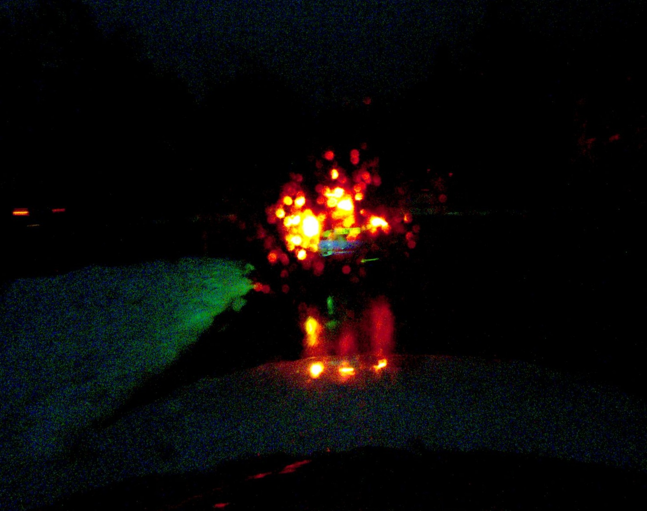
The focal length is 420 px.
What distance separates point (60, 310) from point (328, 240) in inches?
159

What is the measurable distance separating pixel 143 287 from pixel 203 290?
0.86 m

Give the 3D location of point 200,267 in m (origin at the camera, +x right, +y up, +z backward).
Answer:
(-2.28, -0.18, -8.51)

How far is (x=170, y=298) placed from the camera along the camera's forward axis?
20.0ft

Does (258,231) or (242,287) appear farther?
(258,231)

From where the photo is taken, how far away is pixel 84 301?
236 inches

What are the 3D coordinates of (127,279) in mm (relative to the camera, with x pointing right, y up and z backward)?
(-3106, -323, -7434)

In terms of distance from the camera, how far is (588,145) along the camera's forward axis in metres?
36.1

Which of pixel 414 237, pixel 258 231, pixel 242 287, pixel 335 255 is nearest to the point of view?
pixel 242 287

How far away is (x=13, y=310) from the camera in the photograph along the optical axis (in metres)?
5.70

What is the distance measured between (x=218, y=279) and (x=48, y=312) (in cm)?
230

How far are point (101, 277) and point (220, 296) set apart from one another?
2.56 meters

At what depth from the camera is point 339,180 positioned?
26.1ft

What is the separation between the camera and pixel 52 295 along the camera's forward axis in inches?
255

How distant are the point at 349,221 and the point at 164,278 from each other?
10.6 ft

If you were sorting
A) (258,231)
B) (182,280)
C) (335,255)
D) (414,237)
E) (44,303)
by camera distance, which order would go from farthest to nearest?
1. (258,231)
2. (414,237)
3. (335,255)
4. (182,280)
5. (44,303)

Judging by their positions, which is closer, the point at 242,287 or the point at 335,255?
the point at 242,287

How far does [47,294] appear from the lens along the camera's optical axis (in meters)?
6.43

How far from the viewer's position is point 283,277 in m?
8.01

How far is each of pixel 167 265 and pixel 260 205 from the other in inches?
1506

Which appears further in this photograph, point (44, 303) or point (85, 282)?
point (85, 282)

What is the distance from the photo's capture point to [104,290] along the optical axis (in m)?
6.59

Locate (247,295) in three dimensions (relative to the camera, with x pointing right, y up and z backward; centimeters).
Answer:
(-110, -55, -673)
